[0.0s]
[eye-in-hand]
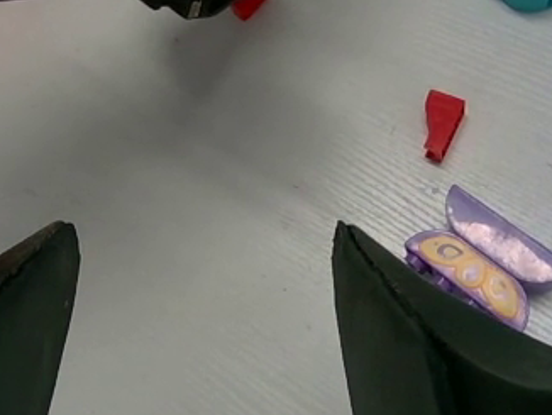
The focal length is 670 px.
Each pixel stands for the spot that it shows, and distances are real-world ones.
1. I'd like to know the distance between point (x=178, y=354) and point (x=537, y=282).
18.5cm
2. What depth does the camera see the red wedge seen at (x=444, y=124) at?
34.9cm
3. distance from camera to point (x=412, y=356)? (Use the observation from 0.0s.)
9.1cm
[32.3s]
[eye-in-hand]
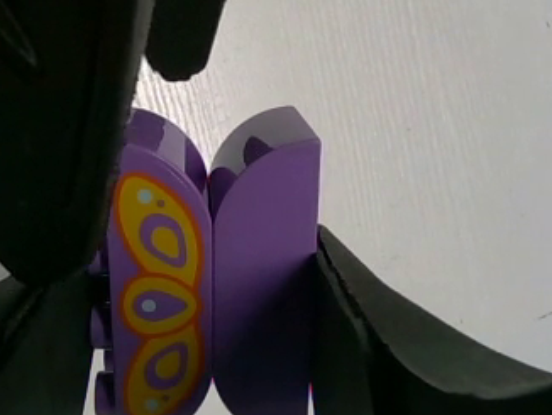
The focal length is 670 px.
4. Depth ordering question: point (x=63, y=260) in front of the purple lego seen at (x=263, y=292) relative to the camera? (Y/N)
Y
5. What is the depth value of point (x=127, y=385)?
12.7cm
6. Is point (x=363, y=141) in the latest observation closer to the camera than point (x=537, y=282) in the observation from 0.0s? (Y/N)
N
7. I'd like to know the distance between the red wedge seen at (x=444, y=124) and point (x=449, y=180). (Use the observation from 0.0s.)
2.9cm
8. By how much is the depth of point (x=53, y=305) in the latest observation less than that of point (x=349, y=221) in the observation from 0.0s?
26.0cm
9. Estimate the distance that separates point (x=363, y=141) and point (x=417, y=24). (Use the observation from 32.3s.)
7.9cm
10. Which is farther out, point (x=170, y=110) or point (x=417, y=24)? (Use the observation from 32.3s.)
point (x=417, y=24)
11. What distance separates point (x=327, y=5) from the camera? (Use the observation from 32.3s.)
36.3cm
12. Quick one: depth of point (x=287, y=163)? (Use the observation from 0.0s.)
37.8cm
